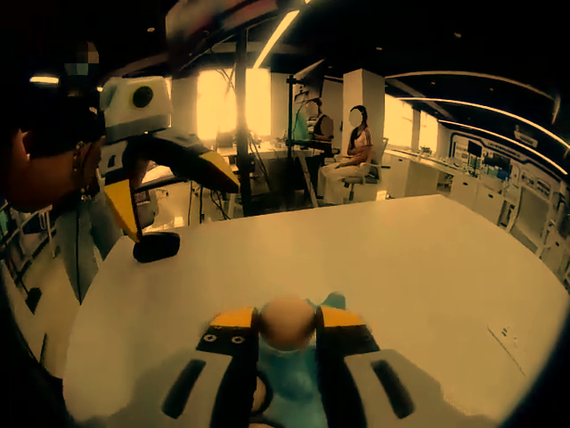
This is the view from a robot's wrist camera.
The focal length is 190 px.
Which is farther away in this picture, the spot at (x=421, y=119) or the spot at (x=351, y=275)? the spot at (x=421, y=119)
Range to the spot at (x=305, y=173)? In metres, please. roughly 1.92 m
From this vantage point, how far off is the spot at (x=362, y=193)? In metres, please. roughly 2.05 m
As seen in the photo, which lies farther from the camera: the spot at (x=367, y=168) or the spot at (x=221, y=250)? the spot at (x=367, y=168)
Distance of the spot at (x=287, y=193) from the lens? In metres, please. roughly 2.14 m
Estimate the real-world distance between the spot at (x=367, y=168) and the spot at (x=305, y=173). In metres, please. roughly 0.65 m
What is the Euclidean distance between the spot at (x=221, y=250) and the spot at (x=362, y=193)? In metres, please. roughly 2.03 m
